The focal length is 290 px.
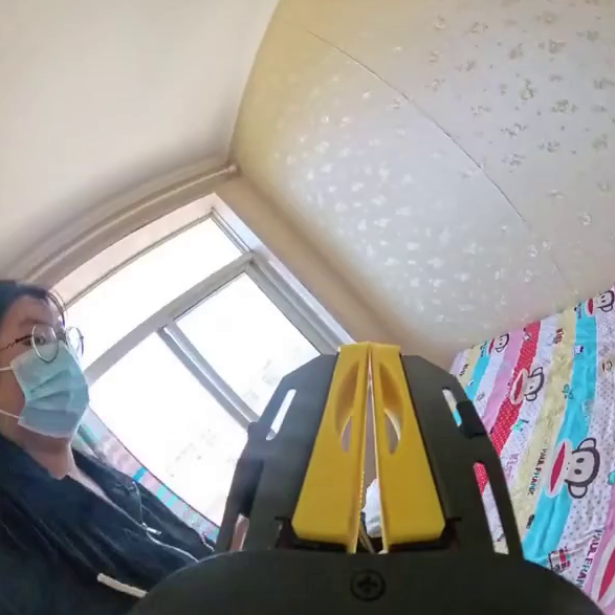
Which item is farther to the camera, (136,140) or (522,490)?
(136,140)

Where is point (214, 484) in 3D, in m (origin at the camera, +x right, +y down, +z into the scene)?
(-0.611, 1.033, 1.544)

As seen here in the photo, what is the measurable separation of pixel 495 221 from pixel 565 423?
96.7 cm

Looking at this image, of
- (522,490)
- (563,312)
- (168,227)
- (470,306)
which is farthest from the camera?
(168,227)

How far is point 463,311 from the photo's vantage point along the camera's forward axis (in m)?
1.590

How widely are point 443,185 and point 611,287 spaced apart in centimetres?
94.5

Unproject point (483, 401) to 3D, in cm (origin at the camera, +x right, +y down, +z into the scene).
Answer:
(79.3, 41.0, 111.7)

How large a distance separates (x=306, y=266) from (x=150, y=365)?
126.7cm

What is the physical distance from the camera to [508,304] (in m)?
1.340

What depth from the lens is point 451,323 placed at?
1702mm

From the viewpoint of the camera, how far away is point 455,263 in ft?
4.844

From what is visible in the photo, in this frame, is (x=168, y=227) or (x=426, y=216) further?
(x=168, y=227)

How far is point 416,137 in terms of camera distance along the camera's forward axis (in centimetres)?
127.2

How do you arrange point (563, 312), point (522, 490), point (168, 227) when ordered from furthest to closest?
1. point (168, 227)
2. point (563, 312)
3. point (522, 490)

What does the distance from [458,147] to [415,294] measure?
94.0 cm

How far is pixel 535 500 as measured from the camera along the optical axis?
20.02 inches

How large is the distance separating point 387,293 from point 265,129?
1.449 metres

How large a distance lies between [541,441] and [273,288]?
1968 mm

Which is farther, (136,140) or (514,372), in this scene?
(136,140)

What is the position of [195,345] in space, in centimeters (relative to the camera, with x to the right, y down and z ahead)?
(-76.2, 23.1, 192.6)

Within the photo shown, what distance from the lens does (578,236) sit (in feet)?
2.980

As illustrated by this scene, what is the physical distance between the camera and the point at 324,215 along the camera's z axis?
1999 millimetres

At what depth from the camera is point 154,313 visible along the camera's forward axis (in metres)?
1.886
